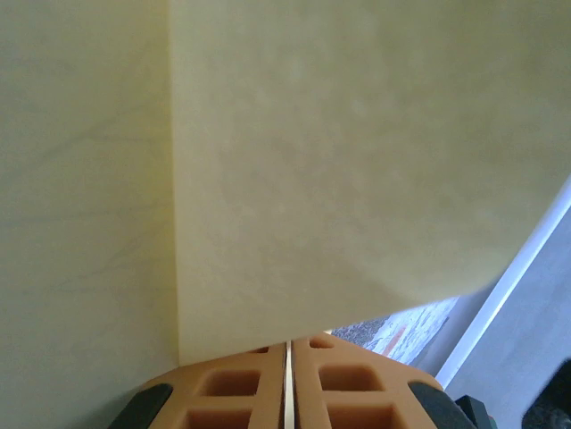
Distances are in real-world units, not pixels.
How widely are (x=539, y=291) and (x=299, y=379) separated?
0.737 m

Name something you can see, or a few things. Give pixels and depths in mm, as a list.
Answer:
- paper (357, 161): 72 mm

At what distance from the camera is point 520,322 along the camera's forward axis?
0.649 metres

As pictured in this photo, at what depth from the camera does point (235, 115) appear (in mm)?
52

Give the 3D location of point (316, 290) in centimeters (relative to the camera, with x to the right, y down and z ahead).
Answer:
(0.8, 1.7, 7.7)

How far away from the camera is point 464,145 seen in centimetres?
8.5

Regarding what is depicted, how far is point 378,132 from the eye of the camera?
72 mm

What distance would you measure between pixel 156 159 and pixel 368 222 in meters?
0.049

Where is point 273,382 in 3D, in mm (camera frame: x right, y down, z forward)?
(-2, 31, 65)

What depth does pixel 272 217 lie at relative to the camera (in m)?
0.065

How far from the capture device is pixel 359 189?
0.243 ft

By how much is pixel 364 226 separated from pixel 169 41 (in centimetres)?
5.4

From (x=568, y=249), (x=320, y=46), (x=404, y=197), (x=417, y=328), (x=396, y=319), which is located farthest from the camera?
(x=568, y=249)

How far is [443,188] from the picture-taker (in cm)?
8.7

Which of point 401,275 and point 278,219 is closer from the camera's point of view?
point 278,219

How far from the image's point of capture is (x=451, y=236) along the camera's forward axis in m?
0.092

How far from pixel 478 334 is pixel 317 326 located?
0.746 meters

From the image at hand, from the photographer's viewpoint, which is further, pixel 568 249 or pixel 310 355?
pixel 568 249
